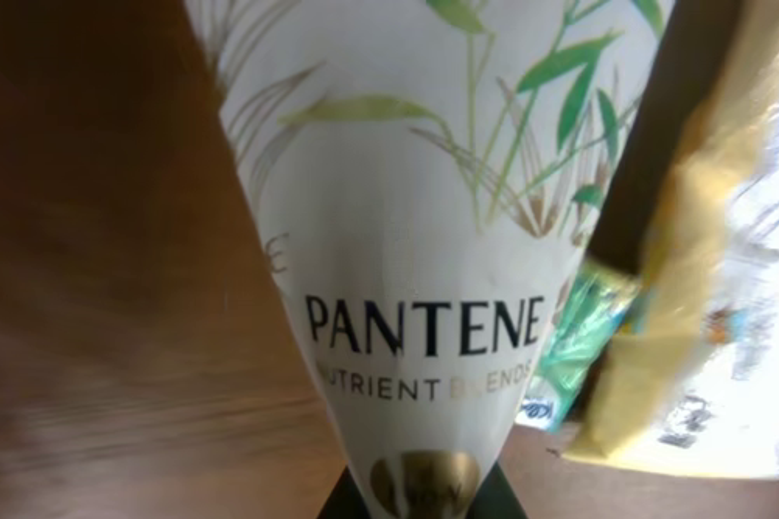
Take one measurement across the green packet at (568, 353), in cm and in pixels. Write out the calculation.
Actual size ≈ 6.9 cm
Edge pixels: (530, 427), (613, 270)
Size in the image = √((613 − 530)² + (427 − 270)²) = 178 px
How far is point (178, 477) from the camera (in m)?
0.213
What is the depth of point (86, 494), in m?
0.209
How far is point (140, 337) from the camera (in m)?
0.190
